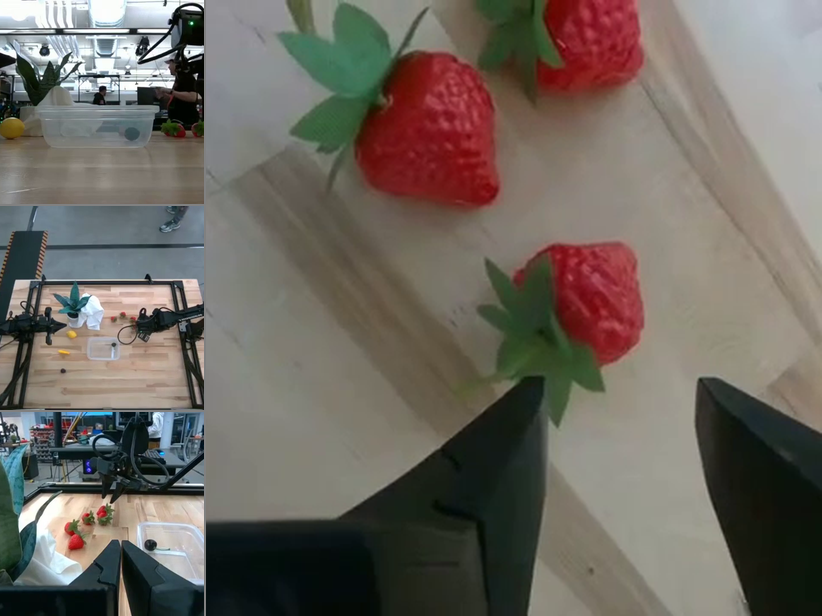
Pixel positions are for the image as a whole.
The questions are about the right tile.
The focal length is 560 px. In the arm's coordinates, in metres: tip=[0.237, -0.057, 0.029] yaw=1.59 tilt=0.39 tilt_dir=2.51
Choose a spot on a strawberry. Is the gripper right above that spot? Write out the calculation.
Strawberry: at (585, 300)
Going straight down, the gripper lands at: (596, 374)
Offset right in the image ≈ -0.005 m
Offset up in the image ≈ 0.019 m
Image right, in the arm's axes = (cos(yaw), sin(yaw)) = (cos(1.59), sin(1.59)) = (-0.019, 1.000)
Image up, in the arm's axes = (-sin(yaw), cos(yaw)) = (-1.000, -0.019)
Move = offset right × image right + offset up × image up = -0.005 × (-0.019, 1.000) + 0.019 × (-1.000, -0.019) = (-0.019, -0.005) m
Goal = tip + move = (0.237, -0.057) + (-0.019, -0.005) = (0.218, -0.062) m
Length of the move = √((-0.019)² + (-0.005)²) = 0.01965 m
Lined up (within 0.02 m)? 0.01965 < 0.02, so yes
